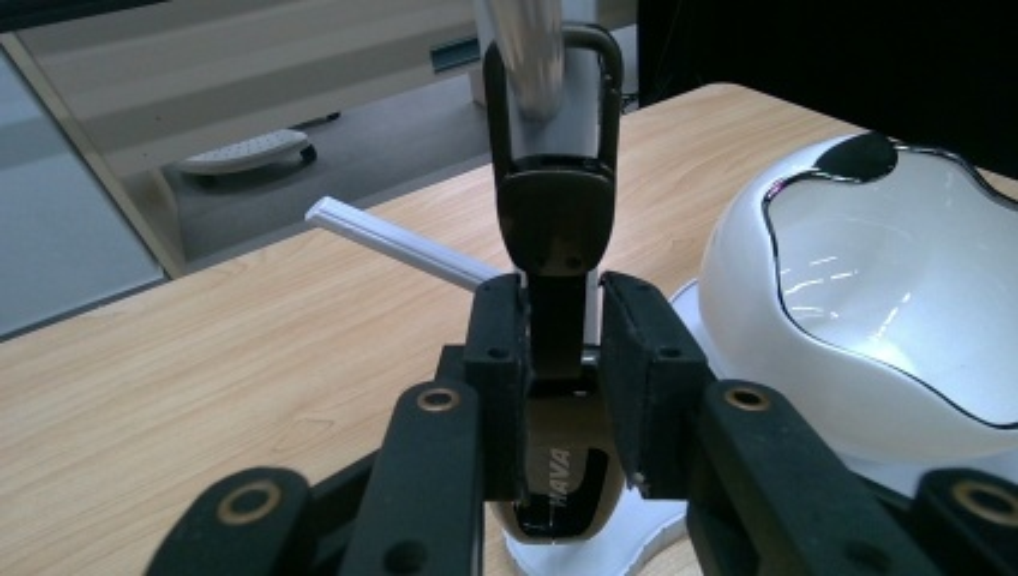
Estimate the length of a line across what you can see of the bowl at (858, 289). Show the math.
Physical size ≈ 12.1 cm
Opposite edges: (857, 135), (857, 457)
Size in the image = 457 − 135 = 322 px
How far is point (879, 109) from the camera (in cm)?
83.6
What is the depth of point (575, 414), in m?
0.110
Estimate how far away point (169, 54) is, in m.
1.091
